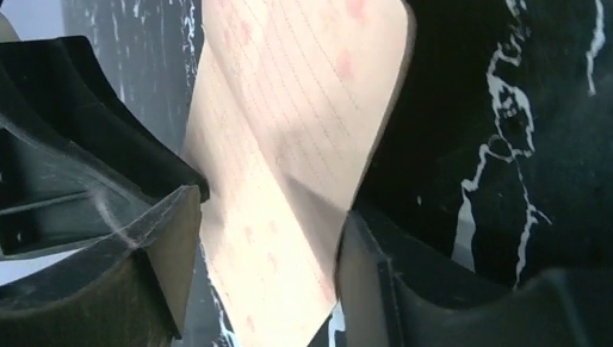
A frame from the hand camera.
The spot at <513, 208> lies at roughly 0.11 meters from the camera.
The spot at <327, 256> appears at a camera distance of 0.17 meters.
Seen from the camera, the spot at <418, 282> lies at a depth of 0.08 meters.
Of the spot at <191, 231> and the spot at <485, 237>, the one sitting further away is the spot at <191, 231>.
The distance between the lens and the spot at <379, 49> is 0.13 meters.
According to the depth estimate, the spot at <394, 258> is 0.09 meters from the camera.
